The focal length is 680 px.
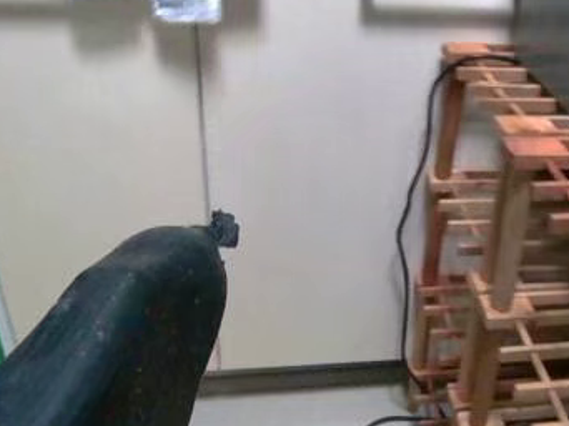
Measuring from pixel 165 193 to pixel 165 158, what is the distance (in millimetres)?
50

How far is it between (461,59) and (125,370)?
737 mm

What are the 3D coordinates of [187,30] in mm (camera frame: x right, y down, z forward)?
(-106, -203, 765)

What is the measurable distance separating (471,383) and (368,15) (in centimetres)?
43.1

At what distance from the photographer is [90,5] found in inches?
29.59

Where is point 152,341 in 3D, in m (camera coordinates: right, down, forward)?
(-0.014, 0.014, 0.077)

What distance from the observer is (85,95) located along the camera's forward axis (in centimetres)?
81.2

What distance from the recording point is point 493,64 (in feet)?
2.439

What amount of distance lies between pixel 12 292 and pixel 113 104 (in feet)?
1.060

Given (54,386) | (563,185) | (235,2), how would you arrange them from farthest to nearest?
(235,2), (563,185), (54,386)

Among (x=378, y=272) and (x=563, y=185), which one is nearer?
(x=563, y=185)

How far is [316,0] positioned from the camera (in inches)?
29.26

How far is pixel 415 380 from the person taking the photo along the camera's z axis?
101.5 cm

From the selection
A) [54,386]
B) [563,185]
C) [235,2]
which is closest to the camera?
[54,386]

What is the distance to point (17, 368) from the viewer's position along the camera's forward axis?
0.069 m

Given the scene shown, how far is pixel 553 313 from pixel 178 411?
0.625 meters

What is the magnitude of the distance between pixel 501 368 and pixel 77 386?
0.713 meters

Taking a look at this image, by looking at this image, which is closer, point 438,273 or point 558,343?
point 558,343

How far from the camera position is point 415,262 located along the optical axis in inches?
36.96

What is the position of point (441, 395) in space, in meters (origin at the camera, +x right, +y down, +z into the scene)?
(0.234, 0.271, 0.996)

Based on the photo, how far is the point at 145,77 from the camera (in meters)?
0.797

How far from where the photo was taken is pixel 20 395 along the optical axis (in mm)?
65

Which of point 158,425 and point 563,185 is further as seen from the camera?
point 563,185
